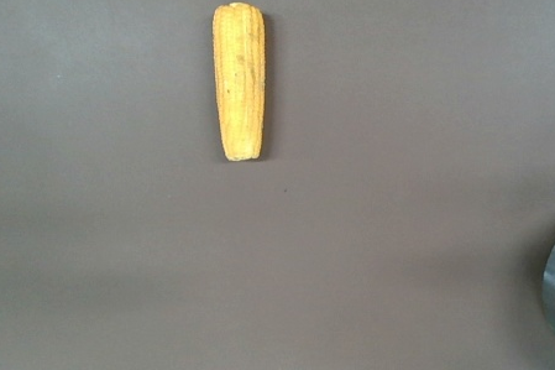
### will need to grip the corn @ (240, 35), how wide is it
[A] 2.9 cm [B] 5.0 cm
B

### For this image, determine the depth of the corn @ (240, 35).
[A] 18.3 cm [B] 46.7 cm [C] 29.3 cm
B

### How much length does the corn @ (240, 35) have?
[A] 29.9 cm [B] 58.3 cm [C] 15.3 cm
C

